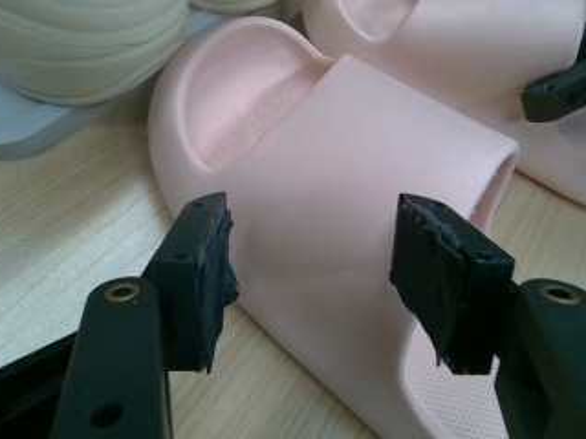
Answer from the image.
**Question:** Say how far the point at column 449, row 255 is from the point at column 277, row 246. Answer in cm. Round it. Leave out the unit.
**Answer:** 7

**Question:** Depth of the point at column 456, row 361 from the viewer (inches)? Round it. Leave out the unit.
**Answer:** 3

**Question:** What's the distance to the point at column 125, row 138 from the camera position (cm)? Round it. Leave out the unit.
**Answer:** 18

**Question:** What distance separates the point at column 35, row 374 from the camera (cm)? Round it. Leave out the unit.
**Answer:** 6

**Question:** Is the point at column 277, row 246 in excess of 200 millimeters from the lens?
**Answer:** no

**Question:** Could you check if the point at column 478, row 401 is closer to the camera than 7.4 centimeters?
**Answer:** no

